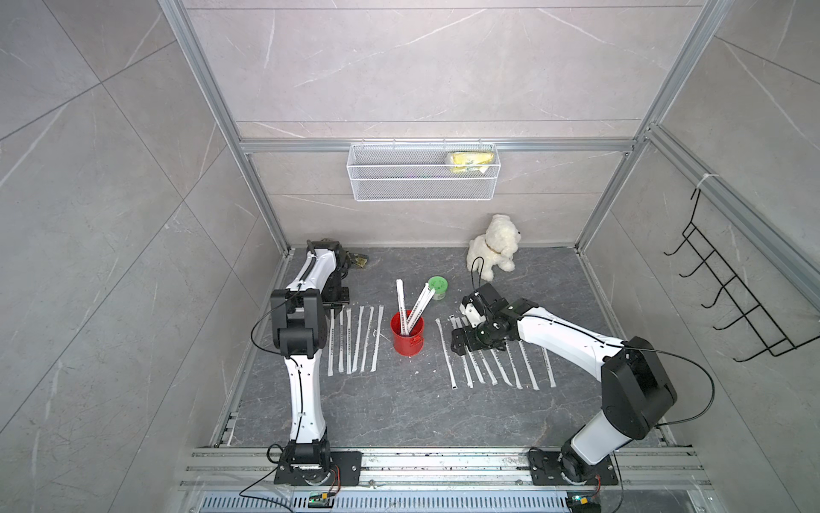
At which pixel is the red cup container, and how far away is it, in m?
(408, 345), 0.885 m
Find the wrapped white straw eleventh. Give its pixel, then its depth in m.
(357, 344), 0.962 m
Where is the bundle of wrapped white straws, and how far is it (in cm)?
(406, 322), 91.1 cm
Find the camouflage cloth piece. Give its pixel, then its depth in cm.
(361, 260), 116.5 cm
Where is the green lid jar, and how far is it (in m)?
(440, 283), 1.053 m
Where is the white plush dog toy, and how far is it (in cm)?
(496, 246), 101.7 cm
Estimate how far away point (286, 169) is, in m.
1.02
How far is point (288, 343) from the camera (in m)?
0.62
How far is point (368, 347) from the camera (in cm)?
95.7
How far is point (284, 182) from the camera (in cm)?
106.5
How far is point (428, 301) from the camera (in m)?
0.87
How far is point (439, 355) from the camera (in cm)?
94.4
